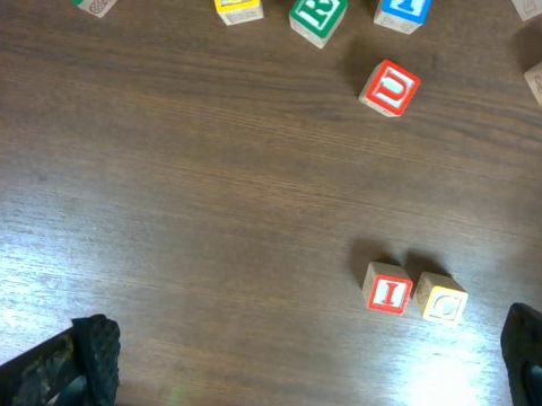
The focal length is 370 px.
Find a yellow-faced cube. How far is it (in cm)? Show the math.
Position in the image: (440, 294)
Endpoints: (433, 320), (447, 277)
Size in the image = √((447 − 433)² + (320 − 277)²) = 45 px
Real size ≈ 3.7 cm
Depth = focal length × real size / size in the image = 370 × 3.7 / 45 = 30.4 cm
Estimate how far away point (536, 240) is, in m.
0.314
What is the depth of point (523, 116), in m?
0.293
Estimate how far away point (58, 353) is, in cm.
7.6
